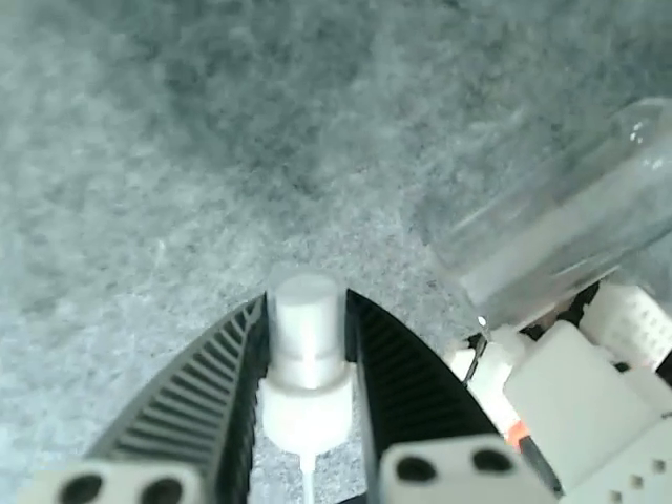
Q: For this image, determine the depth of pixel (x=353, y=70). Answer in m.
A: Pixel (x=353, y=70) sits about 0.146 metres away.
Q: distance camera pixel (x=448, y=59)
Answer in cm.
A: About 15.3 centimetres.
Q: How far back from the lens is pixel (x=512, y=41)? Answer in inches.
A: Maybe 6.1 inches.
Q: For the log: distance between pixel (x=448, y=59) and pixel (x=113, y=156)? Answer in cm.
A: Just about 10.8 centimetres.
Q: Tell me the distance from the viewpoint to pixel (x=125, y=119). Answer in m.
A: Around 0.135 metres.
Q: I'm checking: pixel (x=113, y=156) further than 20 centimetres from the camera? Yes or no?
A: No
